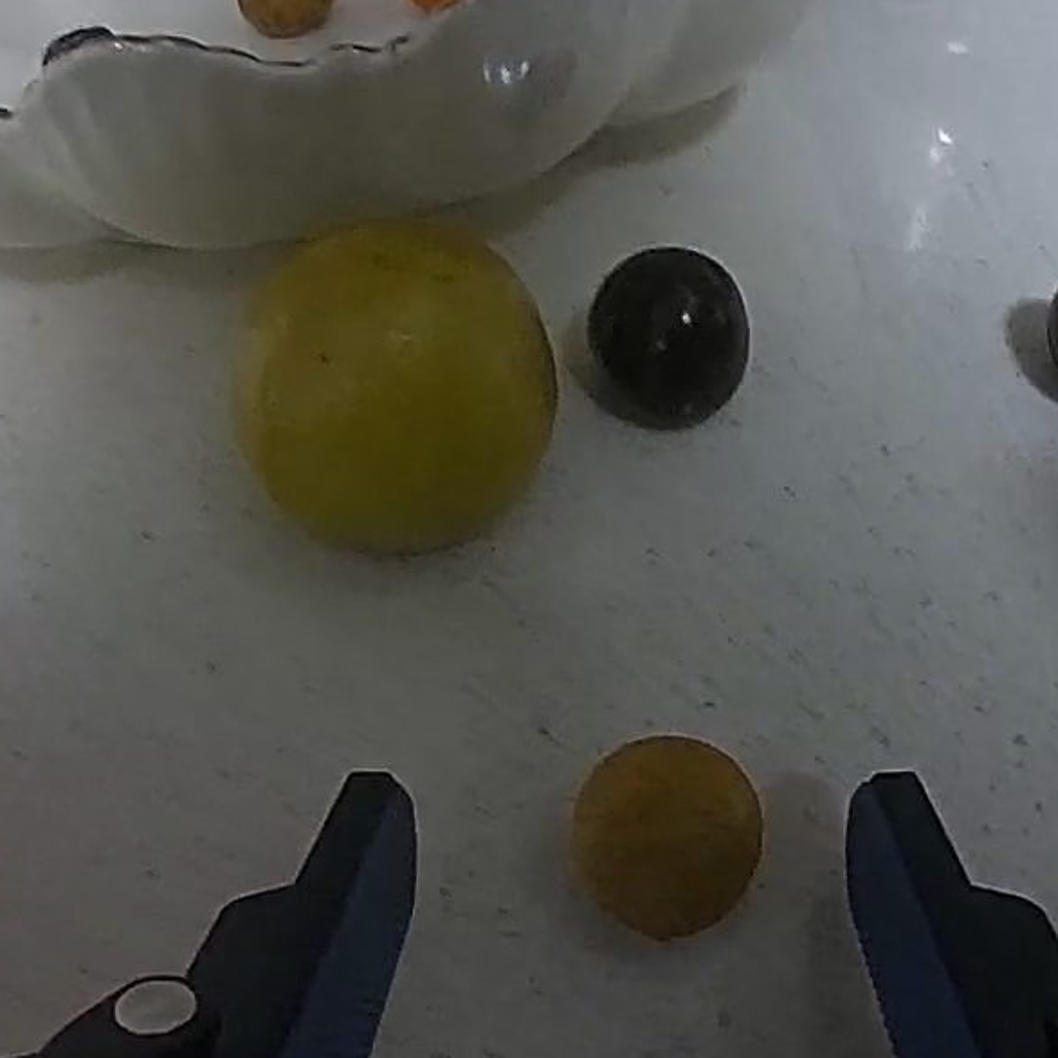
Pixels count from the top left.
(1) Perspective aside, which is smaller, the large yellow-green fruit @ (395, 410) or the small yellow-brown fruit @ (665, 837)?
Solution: The small yellow-brown fruit.
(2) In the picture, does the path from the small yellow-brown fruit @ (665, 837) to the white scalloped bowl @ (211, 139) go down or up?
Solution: Up.
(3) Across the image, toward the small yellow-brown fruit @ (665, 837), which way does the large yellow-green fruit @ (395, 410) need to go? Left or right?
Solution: Right.
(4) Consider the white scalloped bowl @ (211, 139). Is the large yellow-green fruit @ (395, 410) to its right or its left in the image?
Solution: Right.
